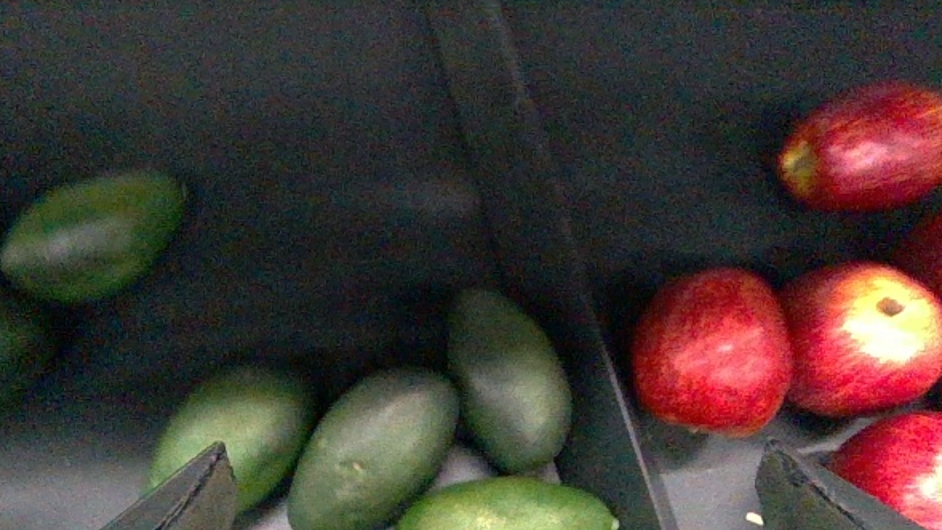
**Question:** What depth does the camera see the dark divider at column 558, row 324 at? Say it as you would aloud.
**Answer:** thirty-three centimetres

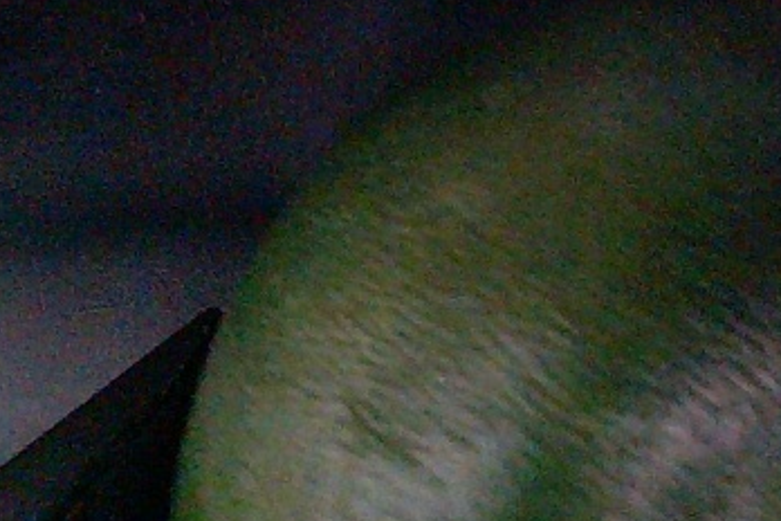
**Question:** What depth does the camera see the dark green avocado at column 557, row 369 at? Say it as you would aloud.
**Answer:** six centimetres

